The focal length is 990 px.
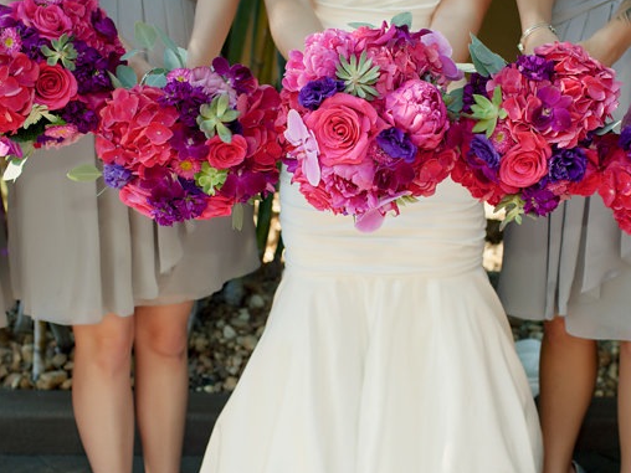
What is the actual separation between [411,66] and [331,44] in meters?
0.18

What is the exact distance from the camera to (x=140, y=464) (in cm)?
436

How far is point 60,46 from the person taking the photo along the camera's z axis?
7.38ft

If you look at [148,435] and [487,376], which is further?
[148,435]

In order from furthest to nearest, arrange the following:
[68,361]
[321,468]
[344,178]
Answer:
1. [68,361]
2. [321,468]
3. [344,178]

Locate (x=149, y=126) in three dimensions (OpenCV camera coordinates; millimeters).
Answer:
(-355, -237, 2177)

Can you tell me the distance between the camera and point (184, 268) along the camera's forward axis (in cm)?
314

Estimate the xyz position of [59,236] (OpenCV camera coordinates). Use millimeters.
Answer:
(-755, 2, 2985)

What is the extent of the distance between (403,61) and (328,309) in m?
0.99

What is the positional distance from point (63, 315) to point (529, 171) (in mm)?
1544

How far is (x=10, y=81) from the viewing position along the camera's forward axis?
86.4 inches

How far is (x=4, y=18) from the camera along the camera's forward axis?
7.41 feet

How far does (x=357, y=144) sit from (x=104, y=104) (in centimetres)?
63

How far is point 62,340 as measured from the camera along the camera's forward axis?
5.02m

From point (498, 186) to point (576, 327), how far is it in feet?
3.54

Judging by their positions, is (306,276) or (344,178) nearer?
(344,178)

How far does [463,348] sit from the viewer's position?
2827 millimetres

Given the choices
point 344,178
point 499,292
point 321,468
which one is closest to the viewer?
point 344,178

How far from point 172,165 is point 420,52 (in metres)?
0.61

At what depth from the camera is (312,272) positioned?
2.89 metres

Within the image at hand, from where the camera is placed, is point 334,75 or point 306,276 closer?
point 334,75

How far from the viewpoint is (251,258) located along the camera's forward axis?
11.1 ft

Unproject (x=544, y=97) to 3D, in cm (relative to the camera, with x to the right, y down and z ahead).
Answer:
(49, -30, 213)
